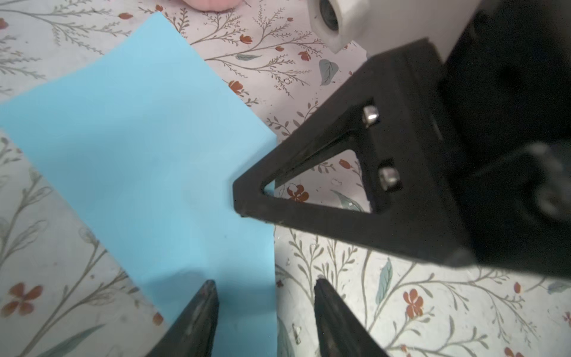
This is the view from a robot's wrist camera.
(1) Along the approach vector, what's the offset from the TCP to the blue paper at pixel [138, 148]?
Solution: about 5.7 cm
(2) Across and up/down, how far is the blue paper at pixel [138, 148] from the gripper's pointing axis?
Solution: left: 7.8 cm / up: 4.7 cm
